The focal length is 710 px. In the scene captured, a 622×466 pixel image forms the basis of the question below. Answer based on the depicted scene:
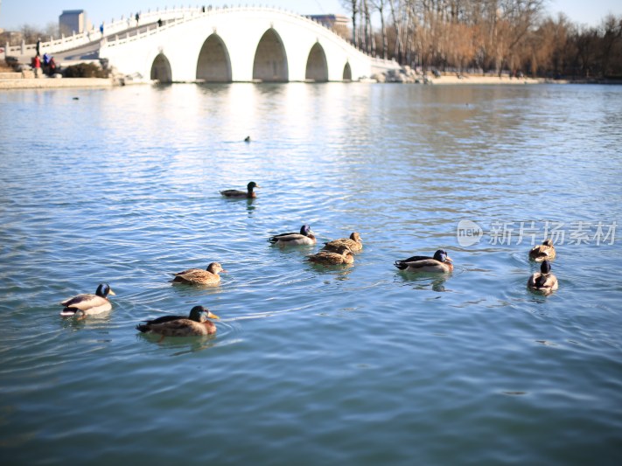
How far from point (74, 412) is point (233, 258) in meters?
4.16

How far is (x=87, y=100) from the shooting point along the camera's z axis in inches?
1381

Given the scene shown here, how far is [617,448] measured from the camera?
179 inches

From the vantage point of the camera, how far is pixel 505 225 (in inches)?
424

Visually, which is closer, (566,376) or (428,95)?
(566,376)

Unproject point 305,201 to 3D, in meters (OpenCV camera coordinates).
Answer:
(-0.09, -0.55, 12.59)

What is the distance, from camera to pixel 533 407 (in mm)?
5058

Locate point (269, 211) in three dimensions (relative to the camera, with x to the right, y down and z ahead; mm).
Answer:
(-700, -365, 11905)

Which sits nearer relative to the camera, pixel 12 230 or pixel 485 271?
pixel 485 271

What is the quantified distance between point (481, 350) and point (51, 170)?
1181 centimetres

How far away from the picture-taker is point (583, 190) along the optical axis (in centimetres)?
1375

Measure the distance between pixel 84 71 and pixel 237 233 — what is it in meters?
40.2

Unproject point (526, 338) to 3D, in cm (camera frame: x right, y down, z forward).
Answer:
(190, 93, 632)

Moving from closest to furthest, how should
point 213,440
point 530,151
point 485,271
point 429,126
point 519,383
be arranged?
point 213,440, point 519,383, point 485,271, point 530,151, point 429,126

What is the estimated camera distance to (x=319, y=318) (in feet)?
22.2

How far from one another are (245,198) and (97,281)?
5211 millimetres

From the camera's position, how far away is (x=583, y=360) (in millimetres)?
5876

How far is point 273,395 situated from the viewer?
5.21 m

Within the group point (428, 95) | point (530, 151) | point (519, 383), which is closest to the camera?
point (519, 383)

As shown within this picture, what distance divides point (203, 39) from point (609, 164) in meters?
55.9

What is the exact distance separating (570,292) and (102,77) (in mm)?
45919

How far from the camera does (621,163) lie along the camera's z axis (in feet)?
56.9

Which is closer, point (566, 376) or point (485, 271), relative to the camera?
point (566, 376)
